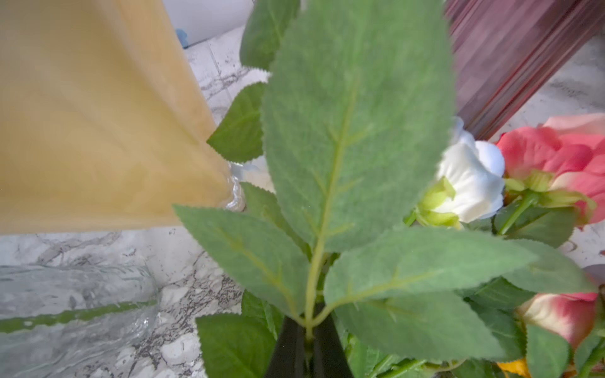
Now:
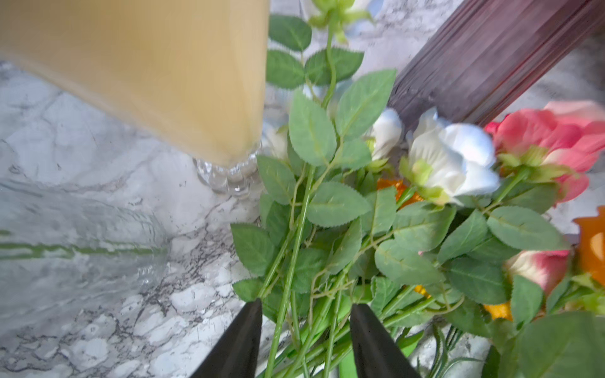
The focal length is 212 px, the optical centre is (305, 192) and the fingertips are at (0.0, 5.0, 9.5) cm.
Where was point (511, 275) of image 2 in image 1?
[525, 324]
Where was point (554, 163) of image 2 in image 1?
[564, 188]
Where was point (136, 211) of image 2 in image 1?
[125, 266]
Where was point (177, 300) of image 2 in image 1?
[167, 352]
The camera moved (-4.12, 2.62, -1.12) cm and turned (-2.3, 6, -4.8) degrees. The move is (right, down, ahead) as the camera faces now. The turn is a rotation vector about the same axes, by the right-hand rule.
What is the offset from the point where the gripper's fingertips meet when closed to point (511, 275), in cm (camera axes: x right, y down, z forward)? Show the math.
Match in image 1: (525, 324)
Lens distortion: small
Without the rotation = (525, 324) rotated by (2.3, -6, 4.8) degrees = (469, 316)
Shift in x = 469 - 511 = -42 px
Pixels from centre = 469 - 305 = 164 px
Depth = (focal length * move right - pixels from centre * move ahead) / shift = (212 * (-4.12) - 164 * (-1.12)) / (-42) = (-873.44 - (-183.68)) / (-42) = -689.76 / (-42) = 16.4 cm
Right of the camera: about 16.0 cm
Down from the camera: about 6.0 cm
From the fingertips = (right, down, depth) - fingertips = (16.0, 6.0, 16.4) - (0.0, 5.0, 9.5) = (16.0, 1.0, 6.9) cm
If I closed now, would that point be between the fingertips? no
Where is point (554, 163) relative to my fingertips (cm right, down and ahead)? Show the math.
Match in image 1: (564, 188)
Lens distortion: small
Without the rotation = (564, 188) rotated by (2.3, -6, 4.8) degrees = (515, 199)
Shift in x = 515 - 554 = -39 px
Pixels from centre = 515 - 305 = 210 px
Depth = (focal length * move right - pixels from centre * move ahead) / shift = (212 * (-4.12) - 210 * (-1.12)) / (-39) = (-873.44 - (-235.2)) / (-39) = -638.24 / (-39) = 16.4 cm
Right of the camera = (x - centre x) * depth / focal length = (554 - 305) * 16.4 / 212 = 19.3 cm
Down from the camera = (y - centre y) * depth / focal length = (163 - 192) * 16.4 / 212 = -2.2 cm
From the fingertips = (right, down, depth) - fingertips = (19.3, -2.2, 16.4) - (0.0, 5.0, 9.5) = (19.3, -7.2, 6.9) cm
If I closed now, would that point be between the fingertips? no
